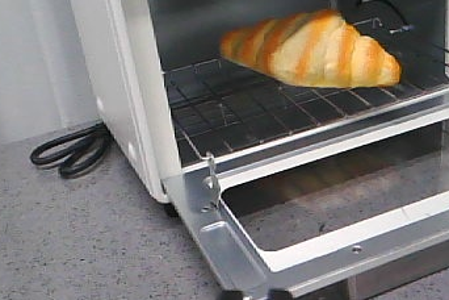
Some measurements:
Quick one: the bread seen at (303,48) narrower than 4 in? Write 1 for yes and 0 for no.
1

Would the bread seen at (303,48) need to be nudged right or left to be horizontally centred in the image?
left

